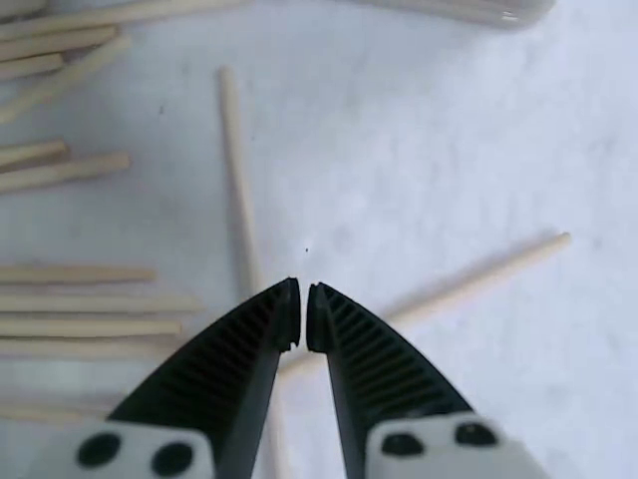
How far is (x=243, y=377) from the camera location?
0.304ft

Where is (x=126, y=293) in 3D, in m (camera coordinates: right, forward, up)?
(-0.066, 0.149, -0.018)

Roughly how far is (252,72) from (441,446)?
4.97 inches

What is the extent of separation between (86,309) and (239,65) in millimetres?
95

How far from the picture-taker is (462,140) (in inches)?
6.12

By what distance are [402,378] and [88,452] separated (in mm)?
57

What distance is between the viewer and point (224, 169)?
0.151 metres

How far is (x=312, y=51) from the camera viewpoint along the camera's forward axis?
15.2cm

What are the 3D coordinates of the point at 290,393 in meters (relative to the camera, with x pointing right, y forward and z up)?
(-0.012, 0.152, -0.052)

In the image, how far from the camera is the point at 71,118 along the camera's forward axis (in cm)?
14.7

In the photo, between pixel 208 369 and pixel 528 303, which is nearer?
pixel 208 369

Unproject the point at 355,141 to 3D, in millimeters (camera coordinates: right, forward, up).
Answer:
(10, 153, 34)

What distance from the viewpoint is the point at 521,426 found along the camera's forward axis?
0.516 ft

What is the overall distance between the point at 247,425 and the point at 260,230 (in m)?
0.074

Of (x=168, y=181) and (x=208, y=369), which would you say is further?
(x=168, y=181)

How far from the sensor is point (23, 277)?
0.482ft

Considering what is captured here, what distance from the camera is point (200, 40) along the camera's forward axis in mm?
150

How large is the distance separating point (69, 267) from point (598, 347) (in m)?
0.183

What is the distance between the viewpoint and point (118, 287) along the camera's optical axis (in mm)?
149

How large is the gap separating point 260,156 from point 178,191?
0.029m
